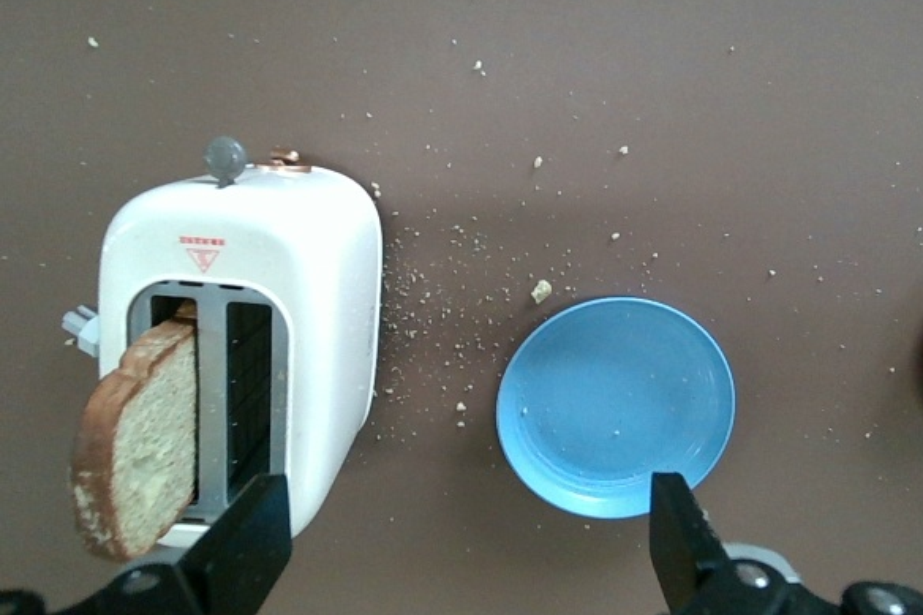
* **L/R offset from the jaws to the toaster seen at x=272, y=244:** Left 11.7 centimeters
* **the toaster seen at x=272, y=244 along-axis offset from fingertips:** 16.6 centimeters
